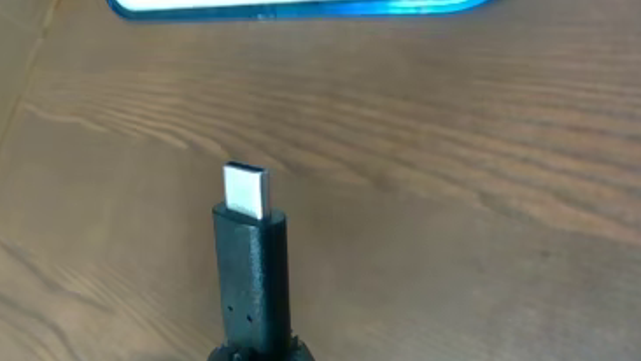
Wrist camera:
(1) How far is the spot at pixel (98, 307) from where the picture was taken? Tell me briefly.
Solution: From where the picture was taken, the spot at pixel (98, 307) is about 57.0 cm away.
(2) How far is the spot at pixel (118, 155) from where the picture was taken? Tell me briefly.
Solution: From where the picture was taken, the spot at pixel (118, 155) is about 63.3 cm away.
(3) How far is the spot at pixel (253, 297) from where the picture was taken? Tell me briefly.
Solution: From where the picture was taken, the spot at pixel (253, 297) is about 8.6 cm away.
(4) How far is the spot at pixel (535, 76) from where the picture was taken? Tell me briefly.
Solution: From where the picture was taken, the spot at pixel (535, 76) is about 39.0 cm away.
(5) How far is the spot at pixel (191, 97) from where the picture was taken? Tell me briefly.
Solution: From where the picture was taken, the spot at pixel (191, 97) is about 58.8 cm away.
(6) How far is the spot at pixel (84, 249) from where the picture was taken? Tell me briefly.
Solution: From where the picture was taken, the spot at pixel (84, 249) is about 61.3 cm away.
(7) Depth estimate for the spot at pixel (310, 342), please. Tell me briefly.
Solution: From the viewpoint of this photo, the spot at pixel (310, 342) is 41.9 cm away.
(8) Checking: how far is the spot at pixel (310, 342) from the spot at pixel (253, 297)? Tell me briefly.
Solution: The distance from the spot at pixel (310, 342) to the spot at pixel (253, 297) is 34.8 cm.
